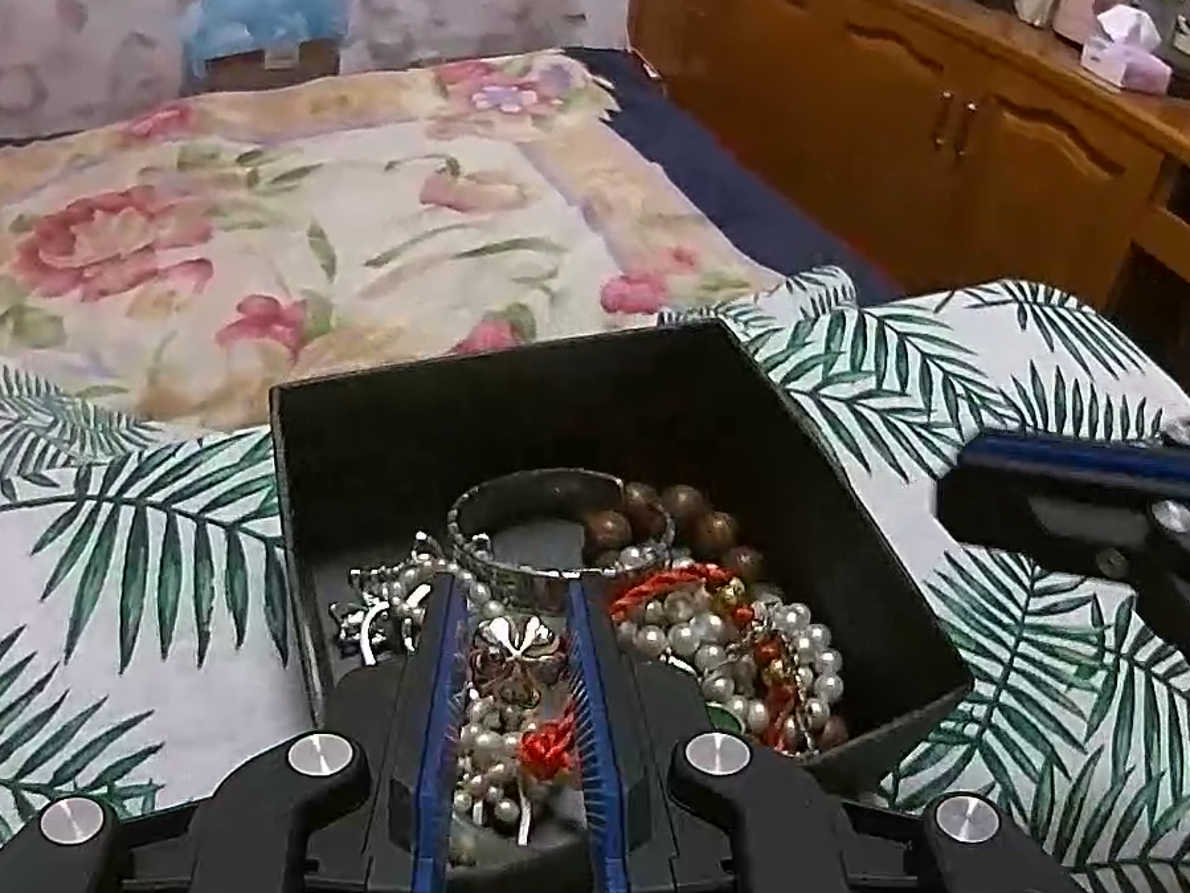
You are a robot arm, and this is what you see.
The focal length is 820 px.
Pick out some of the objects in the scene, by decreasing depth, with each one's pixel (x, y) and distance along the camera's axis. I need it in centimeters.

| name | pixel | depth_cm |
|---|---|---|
| wooden cabinet | [1055, 192] | 106.4 |
| silver bangle | [498, 502] | 23.3 |
| black box | [368, 461] | 21.4 |

